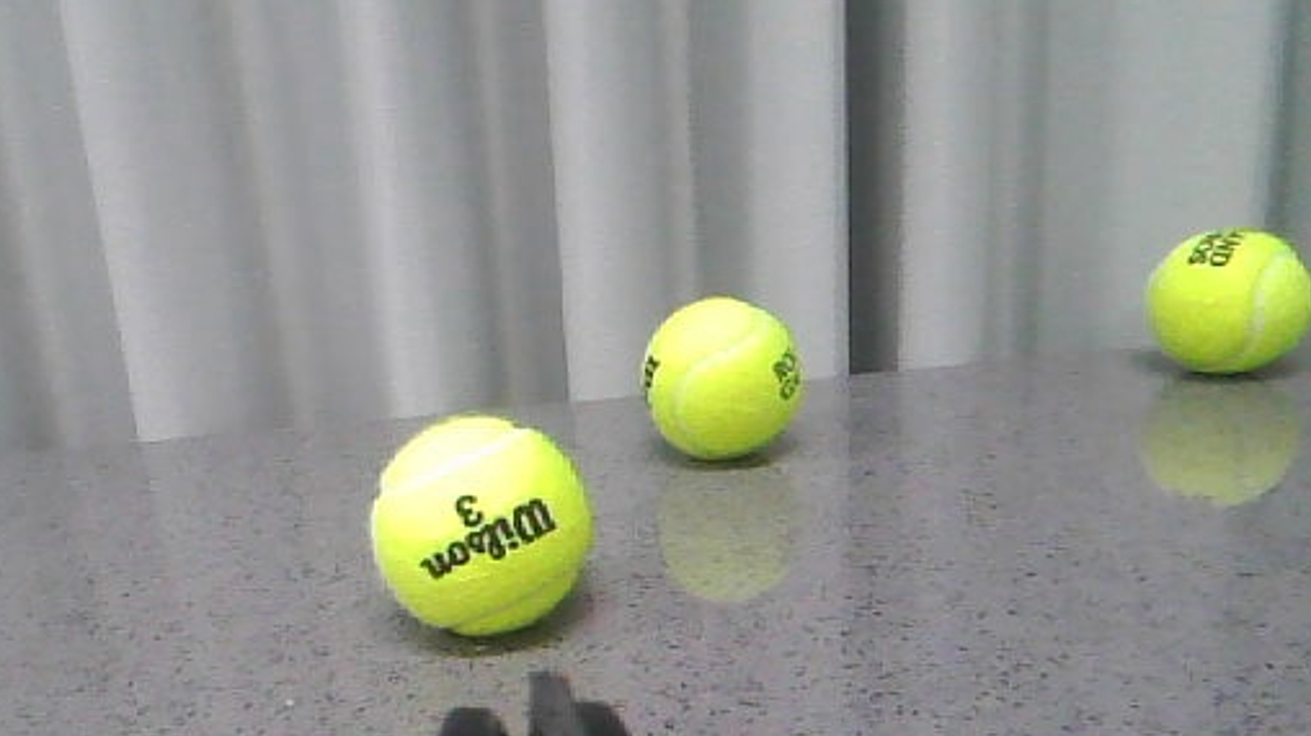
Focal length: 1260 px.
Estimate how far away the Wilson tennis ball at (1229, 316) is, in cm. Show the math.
Actual size: about 6.4 cm
Endpoints: (1229, 231), (1229, 373)
Size in the image = 373 - 231 = 142 px
Distance from the camera = focal length * actual size / size in the image = 1260 * 6.4 / 142 = 56.8 cm
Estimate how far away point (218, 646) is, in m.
0.411
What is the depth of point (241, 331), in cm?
66.6
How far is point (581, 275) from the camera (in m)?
0.648
